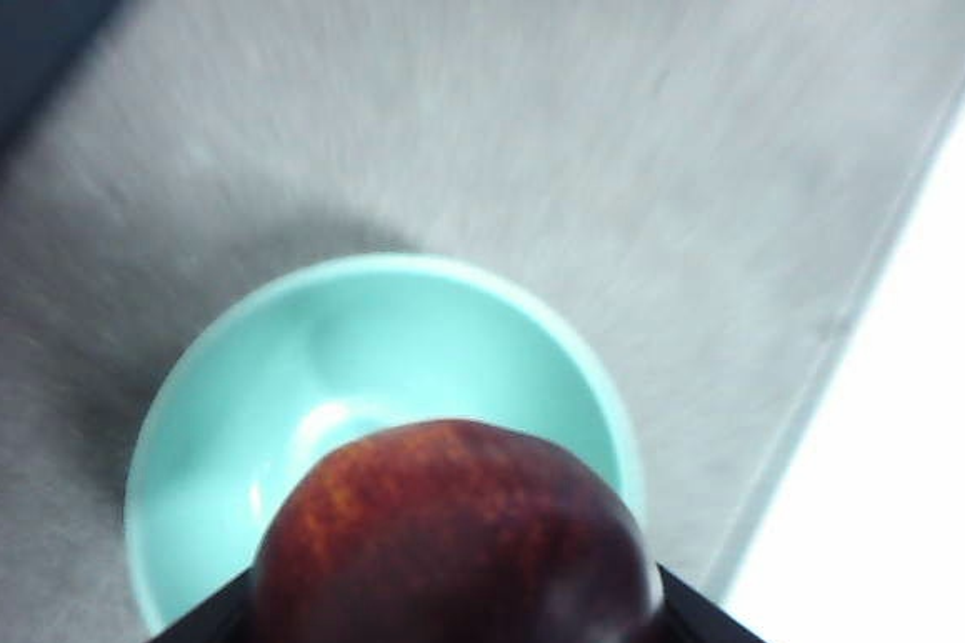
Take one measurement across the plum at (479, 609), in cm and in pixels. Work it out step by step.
True size: about 5.0 cm
Edge pixels: (254, 609), (652, 609)
Size in the image = 652 - 254 = 398 px
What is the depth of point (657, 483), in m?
0.260
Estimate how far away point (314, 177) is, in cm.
23.3
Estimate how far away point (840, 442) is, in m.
0.280
